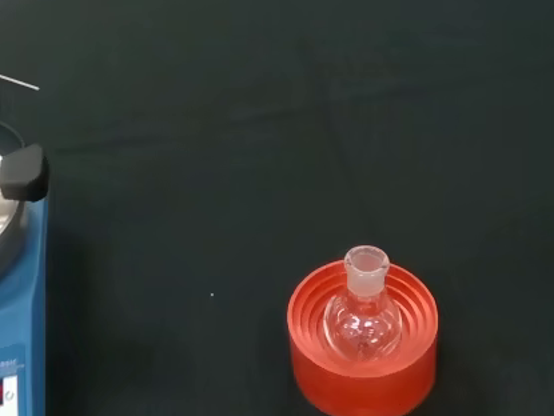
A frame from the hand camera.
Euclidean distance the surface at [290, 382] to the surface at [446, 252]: 162 millimetres
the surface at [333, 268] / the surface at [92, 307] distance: 186 millimetres
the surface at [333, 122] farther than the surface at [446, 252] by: 124 millimetres
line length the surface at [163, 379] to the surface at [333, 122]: 302 millimetres
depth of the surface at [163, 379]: 557 millimetres
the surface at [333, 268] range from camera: 551 millimetres
